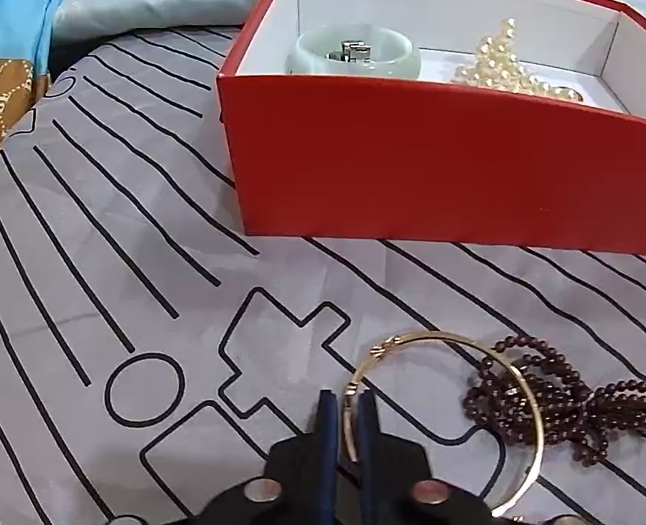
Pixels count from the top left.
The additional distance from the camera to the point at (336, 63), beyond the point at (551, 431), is 9 cm.
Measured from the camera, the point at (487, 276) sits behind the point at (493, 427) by 3 cm.
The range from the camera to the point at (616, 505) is 10 cm.
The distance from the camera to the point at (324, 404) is 12 cm.
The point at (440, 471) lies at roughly 11 cm from the camera.
